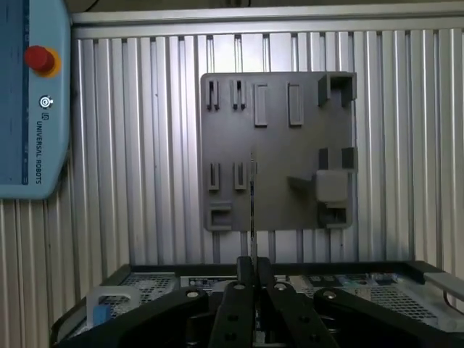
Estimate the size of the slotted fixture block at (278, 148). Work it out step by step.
Actual size ~ 21.5 cm
Edge pixels: (278, 72), (279, 229)
Size in the image = sqrt((279 - 278)**2 + (229 - 72)**2) = 157 px
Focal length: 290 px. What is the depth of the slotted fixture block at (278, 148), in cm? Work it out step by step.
Depth = focal length * actual size / size in the image = 290 * 21.5 / 157 = 39.7 cm
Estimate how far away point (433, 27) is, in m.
0.399
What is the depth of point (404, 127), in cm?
40.2
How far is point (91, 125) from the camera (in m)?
0.398
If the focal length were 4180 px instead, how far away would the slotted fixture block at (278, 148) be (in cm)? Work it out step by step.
Depth = focal length * actual size / size in the image = 4180 * 21.5 / 157 = 572.4 cm
